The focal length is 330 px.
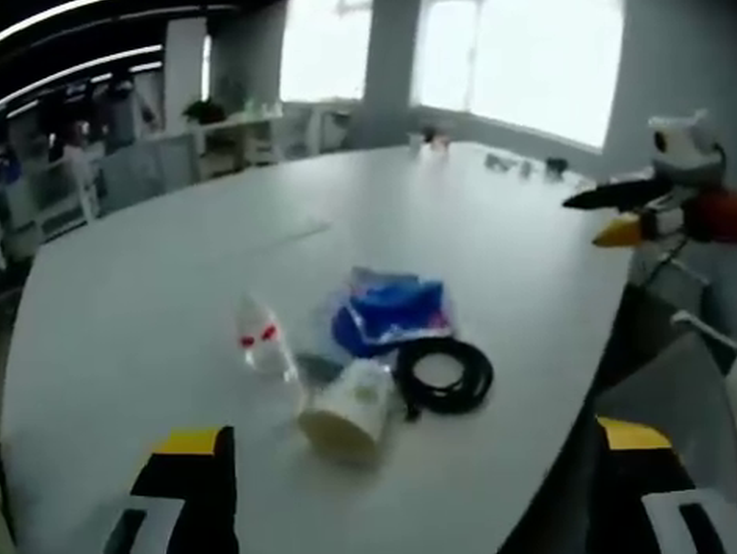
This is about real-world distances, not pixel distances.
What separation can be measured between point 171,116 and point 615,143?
5843 mm

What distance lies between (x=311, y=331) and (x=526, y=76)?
8.238ft

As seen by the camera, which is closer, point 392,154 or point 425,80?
point 392,154

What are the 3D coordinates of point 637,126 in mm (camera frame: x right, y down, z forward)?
(1705, -1012, 1467)

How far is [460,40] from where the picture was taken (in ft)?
7.16

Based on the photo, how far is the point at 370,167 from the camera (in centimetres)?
117.7

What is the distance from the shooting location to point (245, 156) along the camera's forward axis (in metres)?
2.94

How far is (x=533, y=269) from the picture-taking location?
58.6cm

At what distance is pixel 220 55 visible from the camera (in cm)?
465.2

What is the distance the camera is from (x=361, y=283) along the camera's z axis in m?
0.50

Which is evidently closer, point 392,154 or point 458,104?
point 392,154

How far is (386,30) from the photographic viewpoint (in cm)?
258.4

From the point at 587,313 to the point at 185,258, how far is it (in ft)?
2.42

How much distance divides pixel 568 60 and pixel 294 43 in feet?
11.28

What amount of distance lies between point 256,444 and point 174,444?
9.20 inches

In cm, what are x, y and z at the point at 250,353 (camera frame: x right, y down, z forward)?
(-12.8, 8.1, 33.6)

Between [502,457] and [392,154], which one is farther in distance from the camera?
[392,154]

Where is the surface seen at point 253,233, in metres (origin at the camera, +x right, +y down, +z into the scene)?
(-0.244, -0.093, 0.671)

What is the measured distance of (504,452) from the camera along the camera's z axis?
27.5 centimetres

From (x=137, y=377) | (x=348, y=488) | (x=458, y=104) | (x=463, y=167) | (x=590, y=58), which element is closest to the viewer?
(x=348, y=488)

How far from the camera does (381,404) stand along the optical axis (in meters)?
0.28

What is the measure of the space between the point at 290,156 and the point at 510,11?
2.33 m

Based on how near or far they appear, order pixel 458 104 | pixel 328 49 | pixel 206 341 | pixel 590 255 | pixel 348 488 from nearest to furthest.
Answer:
pixel 348 488
pixel 206 341
pixel 590 255
pixel 458 104
pixel 328 49
